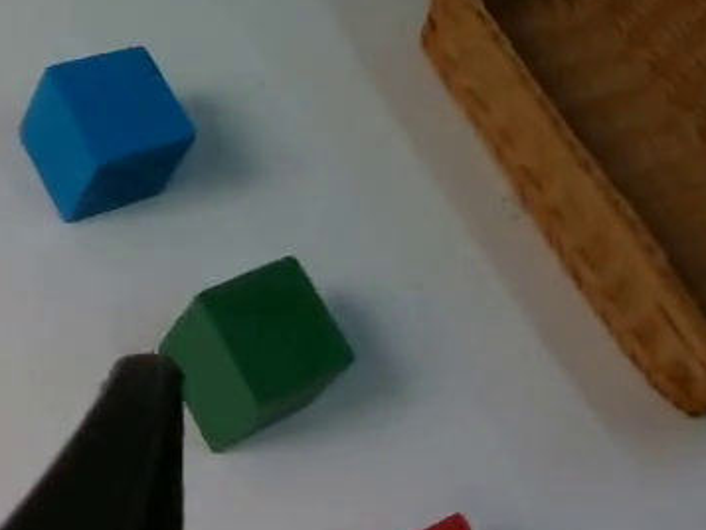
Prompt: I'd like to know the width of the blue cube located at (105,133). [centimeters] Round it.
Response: 7

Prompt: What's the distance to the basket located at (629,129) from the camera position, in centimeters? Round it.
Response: 69

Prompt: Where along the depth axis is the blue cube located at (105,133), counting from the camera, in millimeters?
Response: 499

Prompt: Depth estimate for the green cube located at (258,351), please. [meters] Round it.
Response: 0.46

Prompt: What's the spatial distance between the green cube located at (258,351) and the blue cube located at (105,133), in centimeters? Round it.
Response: 11

